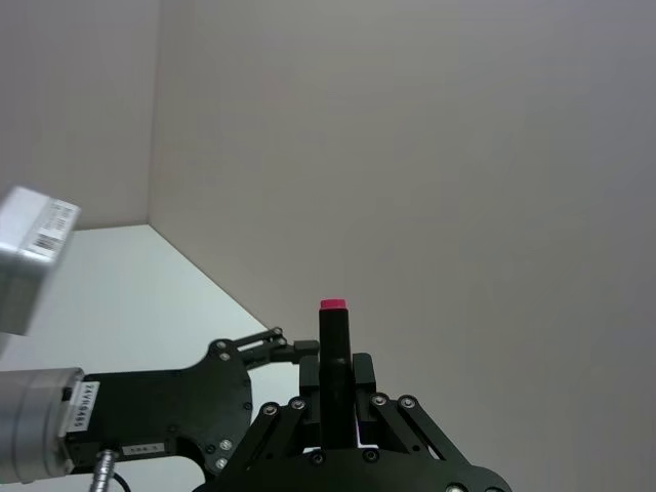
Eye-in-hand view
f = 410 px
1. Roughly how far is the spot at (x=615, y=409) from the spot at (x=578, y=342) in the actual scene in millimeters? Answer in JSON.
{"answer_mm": 55}
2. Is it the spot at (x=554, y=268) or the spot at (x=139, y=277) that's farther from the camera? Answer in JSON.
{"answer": "spot at (x=139, y=277)"}
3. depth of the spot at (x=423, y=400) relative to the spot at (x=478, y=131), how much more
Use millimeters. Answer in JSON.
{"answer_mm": 81}
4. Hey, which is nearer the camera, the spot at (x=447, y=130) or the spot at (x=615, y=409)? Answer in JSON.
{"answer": "spot at (x=615, y=409)"}
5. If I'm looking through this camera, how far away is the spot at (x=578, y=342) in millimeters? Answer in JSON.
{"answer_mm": 325}
